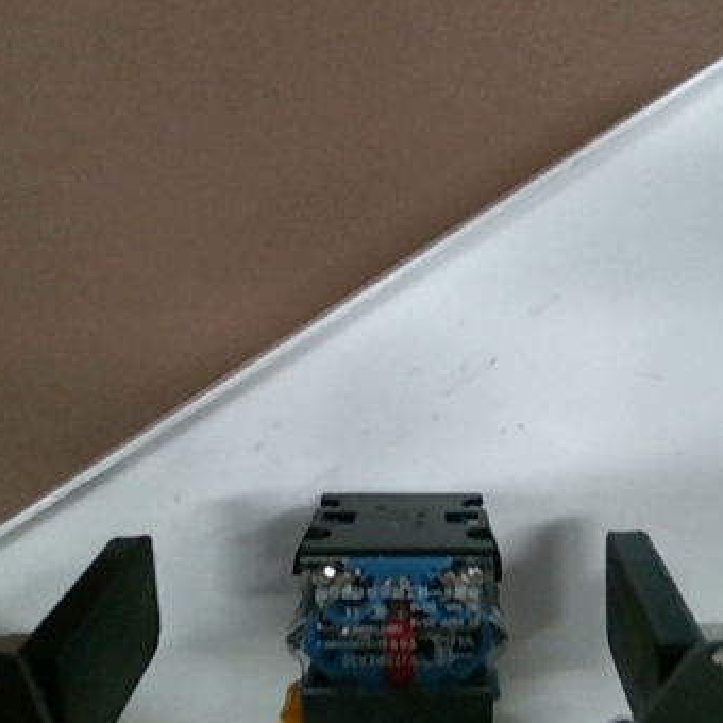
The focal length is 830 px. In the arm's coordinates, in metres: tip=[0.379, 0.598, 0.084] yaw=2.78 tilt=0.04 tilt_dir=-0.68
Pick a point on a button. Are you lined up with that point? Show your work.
Button: at (392, 613)
Spot straight below the gripper: (380, 553)
Error right in the picture ≈ 0.004 m
Error up in the picture ≈ -0.002 m
Picture right, in the arm's axes = (cos(yaw), sin(yaw)) = (cos(2.78), sin(2.78)) = (-0.935, 0.354)
Picture up, in the arm's axes = (-sin(yaw), cos(yaw)) = (-0.354, -0.935)
Move = error right × picture right + error up × picture up = 0.004 × (-0.935, 0.354) + (-0.002) × (-0.354, -0.935) = (-0.003, 0.003) m
New position = tip + move = (0.379, 0.598) + (-0.003, 0.003) = (0.376, 0.601) m
Distance to move = √((-0.003)² + 0.003²) = 0.004 m
Lined up (within 0.02 m)? 0.004 < 0.02, so yes
